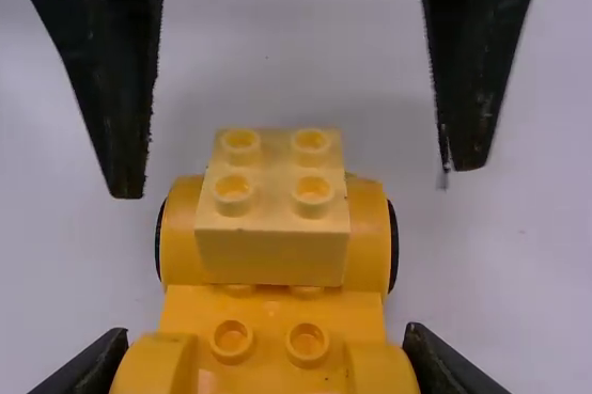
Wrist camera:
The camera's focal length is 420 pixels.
Query: Alignment to the pale yellow block @ column 275, row 239, two components please: lateral and vertical. Answer in mm. A rough figure will do. Format: JSON Positive means right and up.
Result: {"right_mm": 2, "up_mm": 27}
